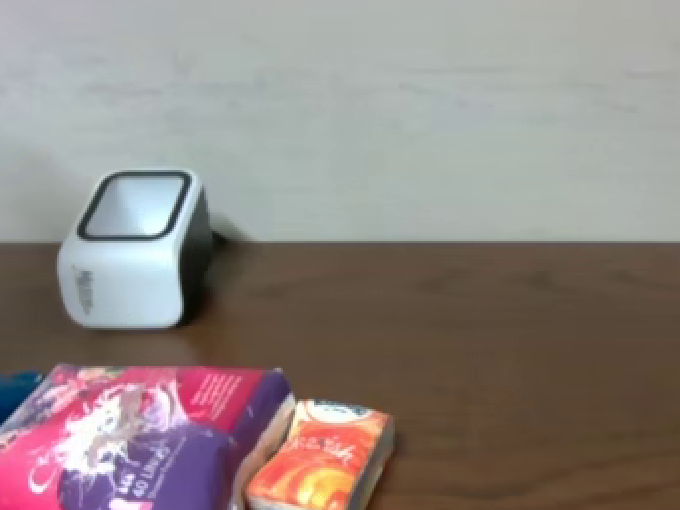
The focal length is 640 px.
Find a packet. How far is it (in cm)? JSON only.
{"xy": [309, 489], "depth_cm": 28.9}
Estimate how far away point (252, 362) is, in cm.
42.9
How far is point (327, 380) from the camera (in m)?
0.413
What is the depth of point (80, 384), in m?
0.316
